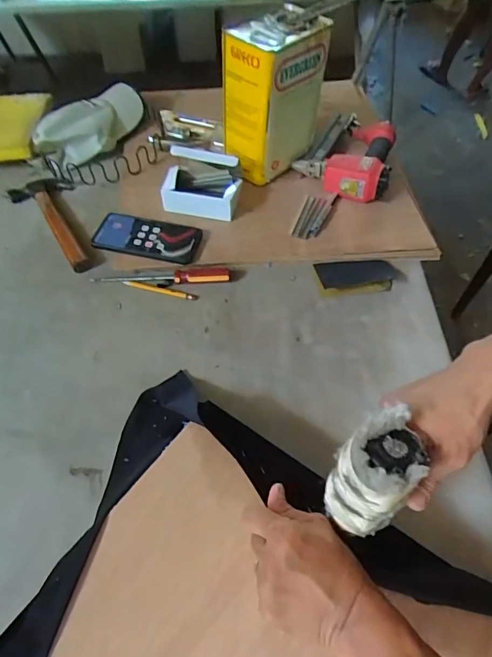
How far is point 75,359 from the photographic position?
60.1cm

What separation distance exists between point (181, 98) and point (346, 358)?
749 millimetres

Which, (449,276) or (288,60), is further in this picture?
(449,276)

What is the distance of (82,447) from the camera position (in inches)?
20.74

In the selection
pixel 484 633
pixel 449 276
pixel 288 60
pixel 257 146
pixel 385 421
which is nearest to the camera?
pixel 385 421

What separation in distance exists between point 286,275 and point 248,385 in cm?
20.4

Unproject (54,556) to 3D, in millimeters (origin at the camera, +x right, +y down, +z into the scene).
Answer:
(-201, 239, 457)

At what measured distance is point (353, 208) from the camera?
2.476 ft

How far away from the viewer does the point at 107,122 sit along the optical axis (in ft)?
2.801

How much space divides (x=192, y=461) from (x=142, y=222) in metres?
0.420

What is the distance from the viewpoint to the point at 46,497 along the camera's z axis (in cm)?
49.3

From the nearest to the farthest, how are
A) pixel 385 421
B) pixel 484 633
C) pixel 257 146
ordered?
1. pixel 385 421
2. pixel 484 633
3. pixel 257 146

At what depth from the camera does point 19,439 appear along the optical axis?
0.531m

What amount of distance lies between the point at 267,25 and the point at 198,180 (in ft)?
0.853

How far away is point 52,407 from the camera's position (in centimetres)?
55.6

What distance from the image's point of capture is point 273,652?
1.179 ft

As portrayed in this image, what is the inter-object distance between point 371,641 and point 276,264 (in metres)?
0.510

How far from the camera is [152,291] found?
67.8 centimetres

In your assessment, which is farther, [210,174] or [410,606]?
[210,174]

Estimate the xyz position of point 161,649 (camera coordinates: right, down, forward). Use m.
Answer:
(-0.071, 0.271, 0.366)

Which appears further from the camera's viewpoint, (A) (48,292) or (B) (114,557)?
(A) (48,292)

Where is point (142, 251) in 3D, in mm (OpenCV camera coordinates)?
(-164, -122, 686)

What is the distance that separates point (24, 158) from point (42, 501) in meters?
0.663
